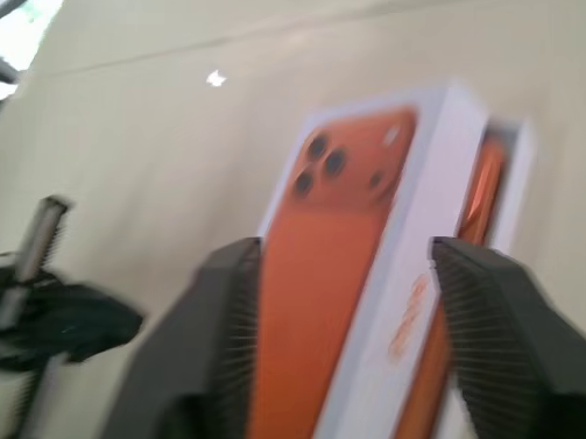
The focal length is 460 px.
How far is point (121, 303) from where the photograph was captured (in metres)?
0.23

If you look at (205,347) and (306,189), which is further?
(306,189)

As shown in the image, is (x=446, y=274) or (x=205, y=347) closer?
(x=205, y=347)

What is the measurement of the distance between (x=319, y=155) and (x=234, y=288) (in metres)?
0.15

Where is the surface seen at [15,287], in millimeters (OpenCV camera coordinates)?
(-138, 34, 232)

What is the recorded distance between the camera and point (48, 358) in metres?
0.24

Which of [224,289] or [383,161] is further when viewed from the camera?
[383,161]

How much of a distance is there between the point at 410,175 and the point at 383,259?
0.109 feet

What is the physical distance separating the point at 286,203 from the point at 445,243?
127mm

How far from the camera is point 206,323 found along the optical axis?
6.7cm

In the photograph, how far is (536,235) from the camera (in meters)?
0.18

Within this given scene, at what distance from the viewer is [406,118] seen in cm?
18.3

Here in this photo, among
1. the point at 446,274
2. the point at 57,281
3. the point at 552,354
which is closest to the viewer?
the point at 552,354

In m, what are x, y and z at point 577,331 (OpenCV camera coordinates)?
(0.041, 0.016, 0.065)

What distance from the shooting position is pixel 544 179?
0.19 m

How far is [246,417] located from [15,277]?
0.21m

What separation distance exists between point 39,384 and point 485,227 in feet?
0.74

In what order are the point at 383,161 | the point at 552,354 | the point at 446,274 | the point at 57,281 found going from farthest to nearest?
the point at 57,281 > the point at 383,161 > the point at 446,274 > the point at 552,354

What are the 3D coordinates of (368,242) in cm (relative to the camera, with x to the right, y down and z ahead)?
(2.8, 0.9, 16.9)

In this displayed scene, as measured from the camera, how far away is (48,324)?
23.1 cm

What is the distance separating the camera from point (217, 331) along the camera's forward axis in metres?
0.07

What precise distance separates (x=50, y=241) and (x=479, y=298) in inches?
9.17

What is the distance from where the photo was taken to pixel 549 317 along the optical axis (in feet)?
0.22
